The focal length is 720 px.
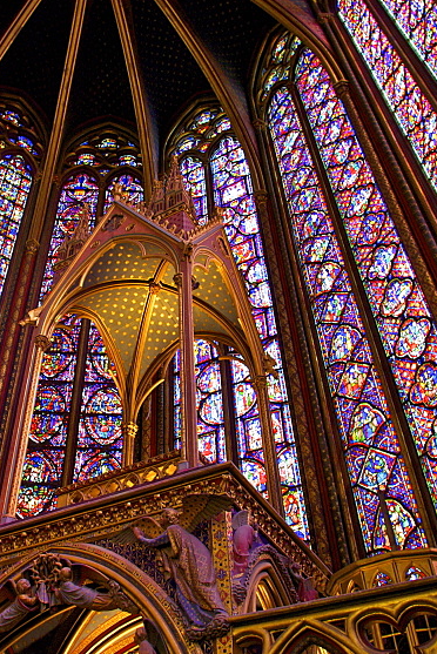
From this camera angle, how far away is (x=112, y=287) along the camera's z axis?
862cm

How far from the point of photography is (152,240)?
26.9 feet

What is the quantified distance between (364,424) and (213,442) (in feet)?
8.07

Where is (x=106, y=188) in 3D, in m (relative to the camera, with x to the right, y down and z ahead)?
(-2.43, -2.98, 15.45)

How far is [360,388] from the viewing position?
30.9 ft

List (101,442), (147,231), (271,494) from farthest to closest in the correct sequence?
(101,442) → (147,231) → (271,494)

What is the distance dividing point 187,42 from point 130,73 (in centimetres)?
128

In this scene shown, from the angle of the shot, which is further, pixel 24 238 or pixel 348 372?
pixel 24 238

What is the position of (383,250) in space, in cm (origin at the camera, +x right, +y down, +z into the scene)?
(218, -101, 982)

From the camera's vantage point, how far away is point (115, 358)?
8.83 metres

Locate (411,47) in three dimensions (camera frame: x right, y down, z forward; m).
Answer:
(2.42, -3.52, 9.45)

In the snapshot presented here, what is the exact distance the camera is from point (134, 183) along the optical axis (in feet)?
51.0

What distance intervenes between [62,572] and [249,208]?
8924 mm

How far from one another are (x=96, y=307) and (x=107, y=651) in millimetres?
3922

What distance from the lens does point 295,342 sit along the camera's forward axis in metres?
10.4

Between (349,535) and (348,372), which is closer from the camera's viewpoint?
(349,535)

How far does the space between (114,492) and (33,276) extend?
25.9 ft

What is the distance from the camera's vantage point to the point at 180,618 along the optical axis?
493 centimetres

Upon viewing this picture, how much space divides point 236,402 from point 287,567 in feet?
16.5

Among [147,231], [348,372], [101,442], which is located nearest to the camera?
[147,231]

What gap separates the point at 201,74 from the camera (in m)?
15.5

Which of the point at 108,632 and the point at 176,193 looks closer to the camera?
the point at 108,632

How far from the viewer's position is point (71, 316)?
8907mm
